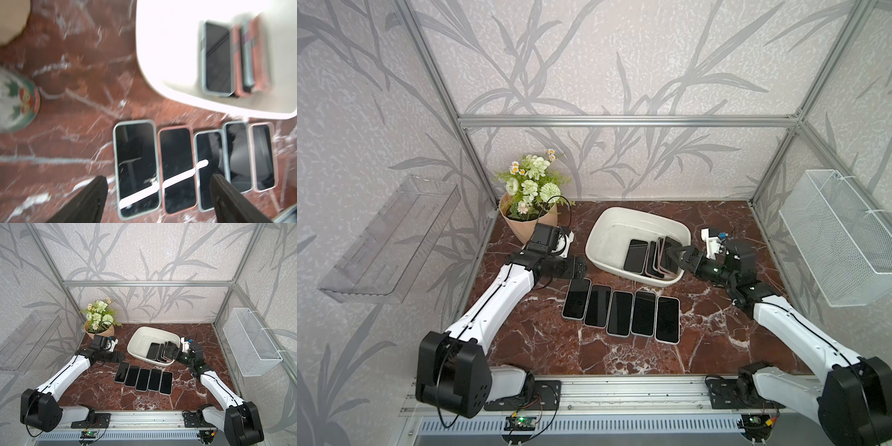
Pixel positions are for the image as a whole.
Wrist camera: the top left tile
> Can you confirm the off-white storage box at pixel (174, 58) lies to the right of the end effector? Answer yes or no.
Yes
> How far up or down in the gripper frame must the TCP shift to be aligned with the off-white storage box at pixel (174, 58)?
6.3 cm up
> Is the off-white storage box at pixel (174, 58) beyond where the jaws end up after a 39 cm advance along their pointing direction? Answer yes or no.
No
